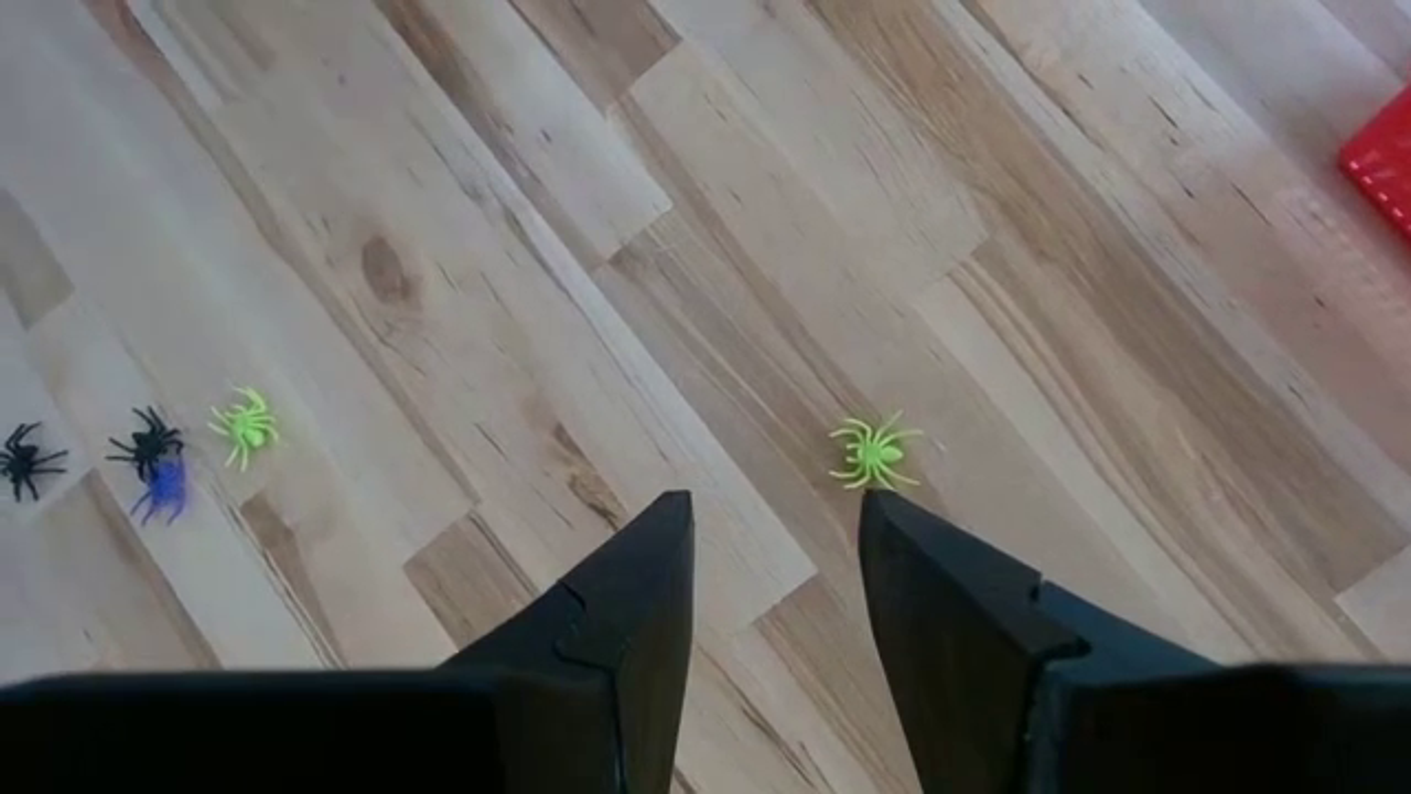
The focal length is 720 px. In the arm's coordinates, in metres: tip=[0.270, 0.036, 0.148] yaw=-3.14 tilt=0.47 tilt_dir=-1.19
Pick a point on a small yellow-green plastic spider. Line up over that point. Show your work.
Small yellow-green plastic spider: pixel (874, 444)
Spot straight below the gripper: (823, 479)
Error right in the picture: about 0.019 m
Error up in the picture: about 0.013 m
Picture right, in the arm's axes = (cos(yaw), sin(yaw)) = (cos(-3.14), sin(-3.14)) = (-1.000, -0.002)
Picture up, in the arm's axes = (-sin(yaw), cos(yaw)) = (0.002, -1.000)
Move = error right * picture right + error up * picture up = 0.019 * (-1.000, -0.002) + 0.013 * (0.002, -1.000) = (-0.019, -0.013) m
Goal = tip + move = (0.270, 0.036) + (-0.019, -0.013) = (0.251, 0.023) m
Length of the move = sqrt((-0.019)^2 + (-0.013)^2) = 0.023 m
Lined up already (within 0.02 m)? 0.023 >= 0.02, so no
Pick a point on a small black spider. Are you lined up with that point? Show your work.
Small black spider: pixel (23, 464)
Spot straight below the gripper: (823, 479)
Error right in the picture: about -0.348 m
Error up in the picture: about 0.003 m
Picture right, in the arm's axes = (cos(yaw), sin(yaw)) = (cos(-3.14), sin(-3.14)) = (-1.000, -0.002)
Picture up, in the arm's axes = (-sin(yaw), cos(yaw)) = (0.002, -1.000)
Move = error right * picture right + error up * picture up = -0.348 * (-1.000, -0.002) + 0.003 * (0.002, -1.000) = (0.348, -0.002) m
Goal = tip + move = (0.270, 0.036) + (0.348, -0.002) = (0.618, 0.034) m
Length of the move = sqrt(0.348^2 + (-0.002)^2) = 0.348 m
Lined up (within 0.02 m)? 0.348 >= 0.02, so no
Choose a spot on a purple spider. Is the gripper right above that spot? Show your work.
Purple spider: pixel (164, 495)
Spot straight below the gripper: (823, 479)
Error right in the picture: about -0.277 m
Error up in the picture: about -0.010 m
Picture right, in the arm's axes = (cos(yaw), sin(yaw)) = (cos(-3.14), sin(-3.14)) = (-1.000, -0.002)
Picture up, in the arm's axes = (-sin(yaw), cos(yaw)) = (0.002, -1.000)
Move = error right * picture right + error up * picture up = -0.277 * (-1.000, -0.002) + (-0.010) * (0.002, -1.000) = (0.277, 0.011) m
Goal = tip + move = (0.270, 0.036) + (0.277, 0.011) = (0.547, 0.047) m
Length of the move = sqrt(0.277^2 + 0.011^2) = 0.277 m
Lined up (within 0.02 m)? 0.277 >= 0.02, so no
